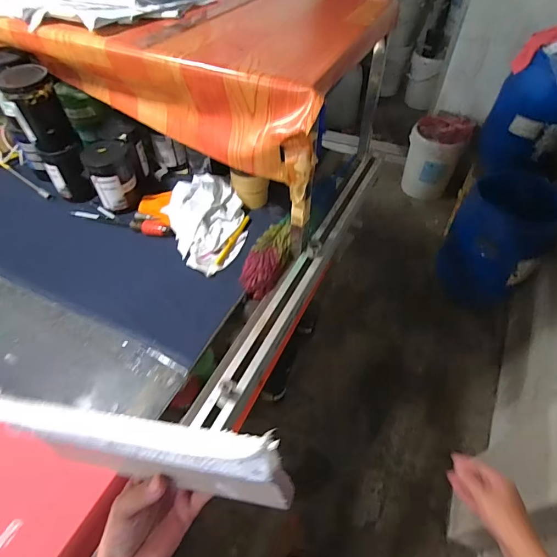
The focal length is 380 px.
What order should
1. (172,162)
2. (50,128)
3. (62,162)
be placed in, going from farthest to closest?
(172,162) → (62,162) → (50,128)

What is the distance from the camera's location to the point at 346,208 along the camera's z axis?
1.02 m

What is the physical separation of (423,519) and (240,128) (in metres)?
1.32

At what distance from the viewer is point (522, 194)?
1540 mm

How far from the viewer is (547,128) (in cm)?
159.9

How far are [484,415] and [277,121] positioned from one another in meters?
1.36

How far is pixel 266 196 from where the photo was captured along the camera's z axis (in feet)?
3.47

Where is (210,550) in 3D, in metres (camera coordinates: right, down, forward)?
(-0.213, 0.856, 1.194)

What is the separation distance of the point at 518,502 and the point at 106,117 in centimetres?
122.1

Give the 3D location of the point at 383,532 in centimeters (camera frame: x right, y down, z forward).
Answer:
(33.8, 82.1, 122.8)

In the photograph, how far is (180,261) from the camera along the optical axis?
0.92 m

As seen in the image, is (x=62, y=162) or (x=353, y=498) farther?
(x=353, y=498)

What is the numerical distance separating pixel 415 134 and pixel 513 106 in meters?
0.51

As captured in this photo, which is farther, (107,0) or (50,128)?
(50,128)

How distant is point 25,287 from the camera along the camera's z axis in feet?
2.90

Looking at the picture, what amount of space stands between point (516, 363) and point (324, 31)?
1356 millimetres

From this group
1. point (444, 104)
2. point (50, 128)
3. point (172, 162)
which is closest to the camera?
point (50, 128)

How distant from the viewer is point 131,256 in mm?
928

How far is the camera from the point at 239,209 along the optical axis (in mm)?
1016

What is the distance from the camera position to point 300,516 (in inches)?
49.20

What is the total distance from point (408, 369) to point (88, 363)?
1.26 metres

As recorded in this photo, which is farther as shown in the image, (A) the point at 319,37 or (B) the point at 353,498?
(B) the point at 353,498

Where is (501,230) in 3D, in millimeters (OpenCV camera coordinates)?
(842, -182, 1436)
